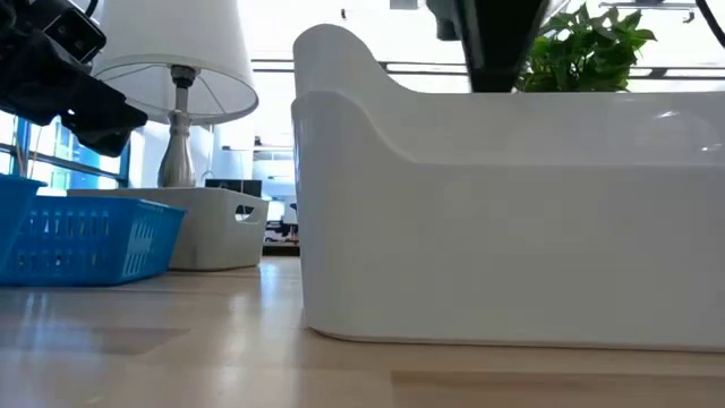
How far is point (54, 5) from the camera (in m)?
0.331
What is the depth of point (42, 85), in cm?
30.6
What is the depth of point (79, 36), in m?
0.357
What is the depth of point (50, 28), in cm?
33.2
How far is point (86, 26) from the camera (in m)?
0.356
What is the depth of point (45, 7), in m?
0.330
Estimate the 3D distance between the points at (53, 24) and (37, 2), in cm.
2.3
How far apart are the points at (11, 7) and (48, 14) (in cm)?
6.6
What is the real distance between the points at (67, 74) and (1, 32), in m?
0.082
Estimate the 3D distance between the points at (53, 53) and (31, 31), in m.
0.052
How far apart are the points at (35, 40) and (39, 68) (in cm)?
2.2
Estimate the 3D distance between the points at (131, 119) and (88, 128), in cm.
4.4
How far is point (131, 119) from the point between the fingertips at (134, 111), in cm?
1.8
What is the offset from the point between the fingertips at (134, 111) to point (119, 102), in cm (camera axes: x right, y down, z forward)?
-0.2, -0.3, -1.8
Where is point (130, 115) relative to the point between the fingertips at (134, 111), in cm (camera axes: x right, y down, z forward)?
-1.2, 0.0, 1.5
